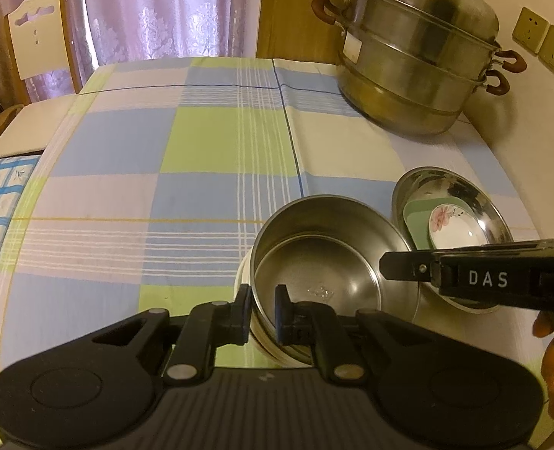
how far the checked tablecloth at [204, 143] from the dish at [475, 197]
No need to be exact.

40 centimeters

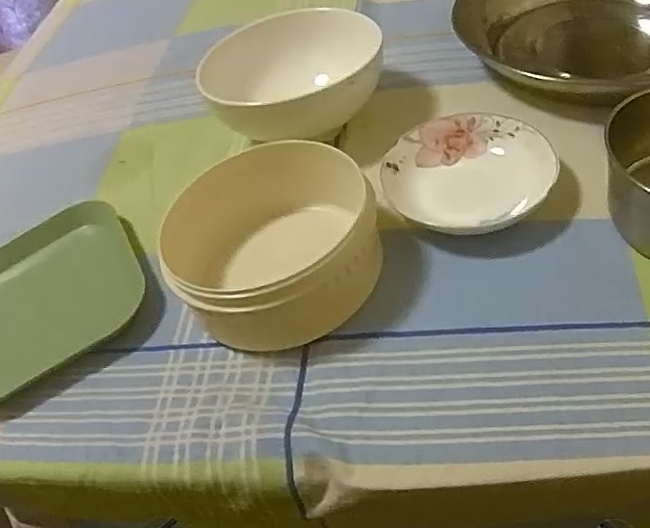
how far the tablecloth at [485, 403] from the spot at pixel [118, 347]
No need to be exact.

21 centimeters

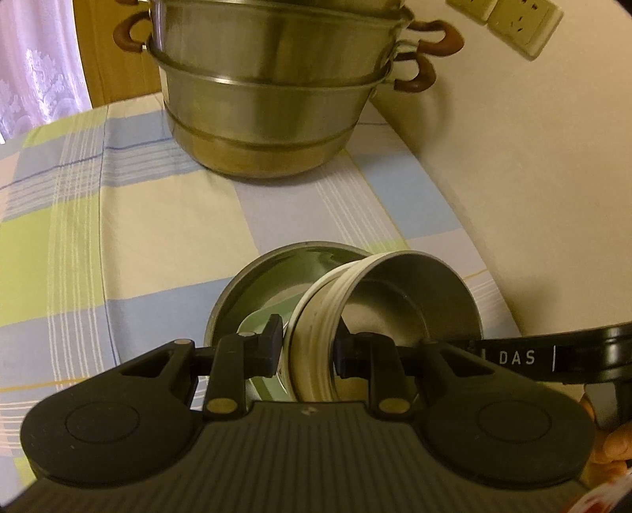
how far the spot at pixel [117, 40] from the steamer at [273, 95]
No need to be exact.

22 centimeters

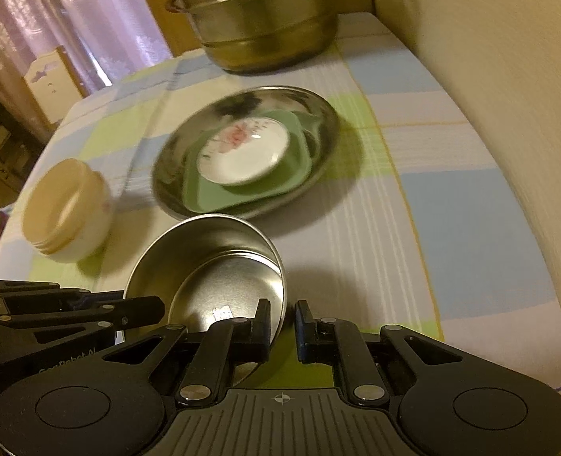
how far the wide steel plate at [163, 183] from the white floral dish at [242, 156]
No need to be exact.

10 centimeters

